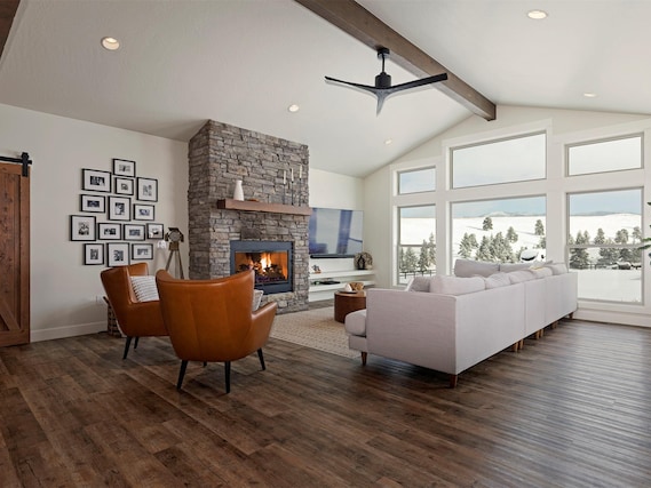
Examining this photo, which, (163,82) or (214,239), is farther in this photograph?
(214,239)

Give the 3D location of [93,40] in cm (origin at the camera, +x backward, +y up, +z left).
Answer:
(-396, 197, 225)

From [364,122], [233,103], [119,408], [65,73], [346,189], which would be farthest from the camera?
[346,189]

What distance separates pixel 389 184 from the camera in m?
8.68

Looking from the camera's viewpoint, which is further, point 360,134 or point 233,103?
point 360,134

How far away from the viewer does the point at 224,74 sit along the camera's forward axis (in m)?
4.89

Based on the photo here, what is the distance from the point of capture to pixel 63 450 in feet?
7.40

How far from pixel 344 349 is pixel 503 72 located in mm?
3989

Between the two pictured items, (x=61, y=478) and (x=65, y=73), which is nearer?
(x=61, y=478)

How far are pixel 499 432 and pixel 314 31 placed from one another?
4.14 metres

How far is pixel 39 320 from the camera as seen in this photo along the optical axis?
4864 mm

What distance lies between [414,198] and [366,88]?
457cm

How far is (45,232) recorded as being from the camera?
490 cm

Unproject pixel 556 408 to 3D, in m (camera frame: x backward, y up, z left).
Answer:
(-2.76, -1.12, -1.57)

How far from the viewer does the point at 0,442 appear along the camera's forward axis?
92.2 inches

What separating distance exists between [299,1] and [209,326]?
2.78 metres

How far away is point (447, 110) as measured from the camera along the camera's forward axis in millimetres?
7001

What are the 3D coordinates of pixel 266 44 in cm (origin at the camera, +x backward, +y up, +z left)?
(-449, 220, 65)

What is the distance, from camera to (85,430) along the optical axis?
2495 millimetres

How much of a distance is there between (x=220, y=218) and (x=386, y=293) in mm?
3220

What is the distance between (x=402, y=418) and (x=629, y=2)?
338 centimetres

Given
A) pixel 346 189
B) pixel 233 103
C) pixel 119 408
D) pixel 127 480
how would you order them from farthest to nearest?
pixel 346 189
pixel 233 103
pixel 119 408
pixel 127 480

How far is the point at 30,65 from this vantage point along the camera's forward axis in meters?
4.14
